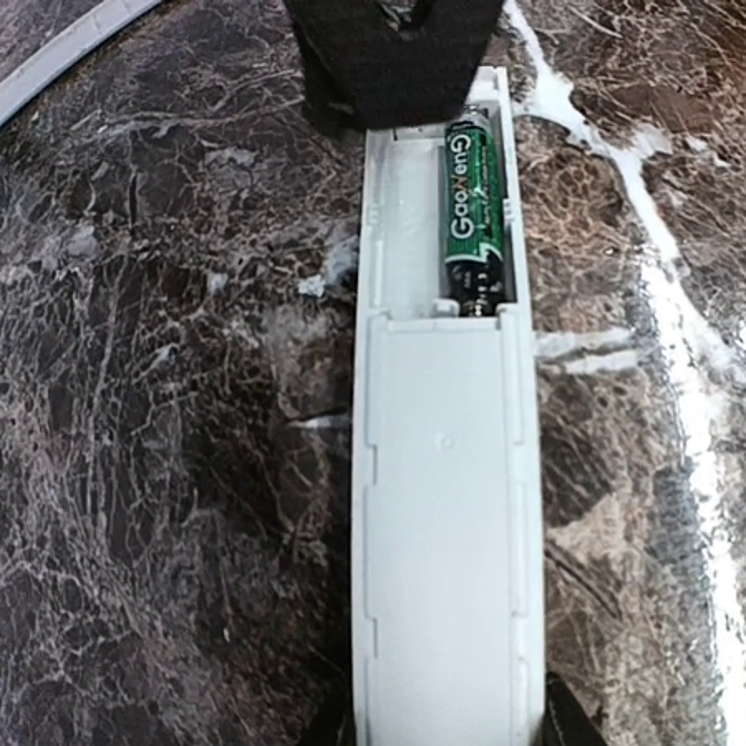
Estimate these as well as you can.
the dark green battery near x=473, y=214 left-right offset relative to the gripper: Right: 0.4 centimetres.
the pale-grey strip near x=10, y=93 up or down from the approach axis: Up.
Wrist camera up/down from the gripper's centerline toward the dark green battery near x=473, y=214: Up.
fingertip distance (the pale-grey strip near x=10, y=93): 25.3 centimetres.
